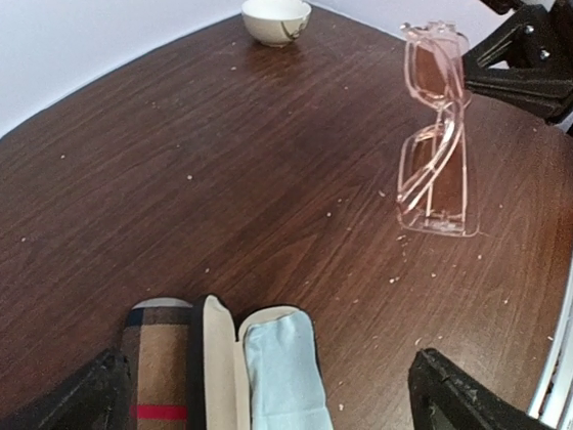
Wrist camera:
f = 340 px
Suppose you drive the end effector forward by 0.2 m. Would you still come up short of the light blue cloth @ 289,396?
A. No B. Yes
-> A. No
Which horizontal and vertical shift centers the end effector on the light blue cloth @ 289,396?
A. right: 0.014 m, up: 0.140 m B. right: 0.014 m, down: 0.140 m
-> B. right: 0.014 m, down: 0.140 m
